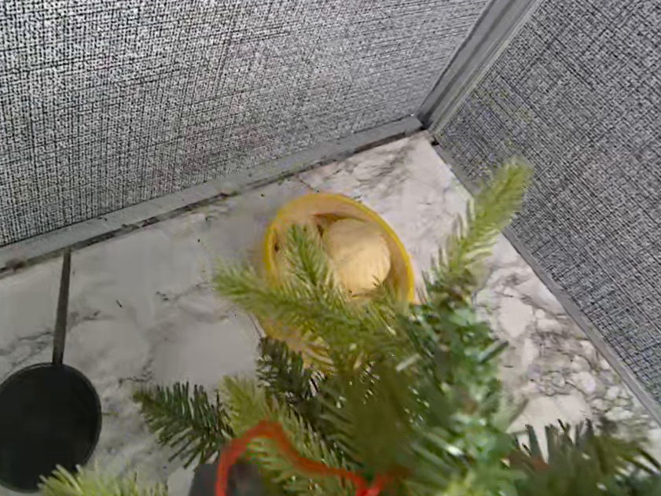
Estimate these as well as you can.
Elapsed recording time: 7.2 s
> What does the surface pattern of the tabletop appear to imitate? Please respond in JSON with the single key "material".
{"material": "marble"}
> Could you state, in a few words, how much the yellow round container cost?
Cannot be determined from the photo.
> The spot at pixel (x=70, y=156) to the spot located at (x=39, y=427), how far in millimetres? Answer in JSON.
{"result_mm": 226}
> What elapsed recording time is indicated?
The indicated elapsed recording time is 7.2 s.
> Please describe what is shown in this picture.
Green artificial-looking evergreen branches extend over a marble-patterned surface that holds a yellow round container with a pale rounded object inside and a dark round item with a long handle, with grey textured panels meeting in a corner behind them.
